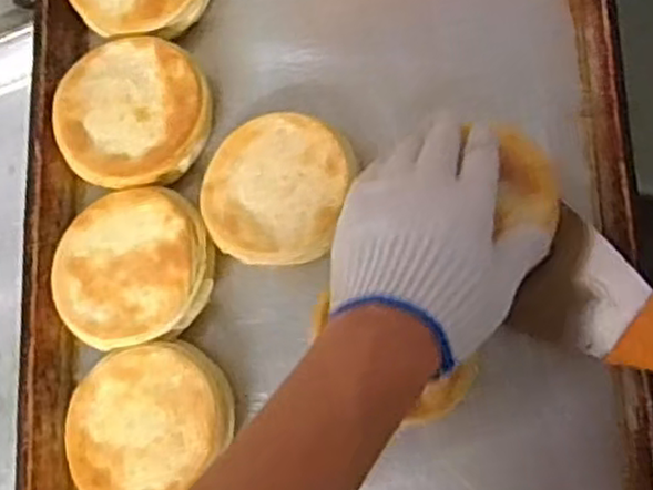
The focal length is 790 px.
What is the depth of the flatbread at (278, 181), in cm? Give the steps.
Edge pixels: (200, 184), (351, 184)
True span ≈ 10.4 cm
Apparent span = 351 − 200 = 151 px
Distance = focal length × true span ÷ apparent span = 790 × 10.4 ÷ 151 = 54.4 cm
